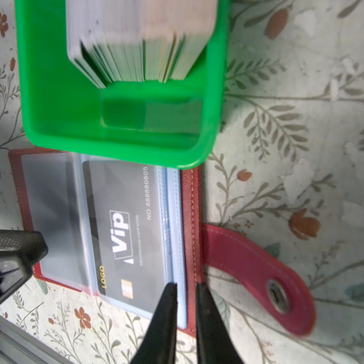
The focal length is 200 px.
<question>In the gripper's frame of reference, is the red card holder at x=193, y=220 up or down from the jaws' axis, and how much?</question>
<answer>Nudge it 0.9 inches up.</answer>
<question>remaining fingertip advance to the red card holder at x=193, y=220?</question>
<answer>Approx. 0.9 inches.</answer>
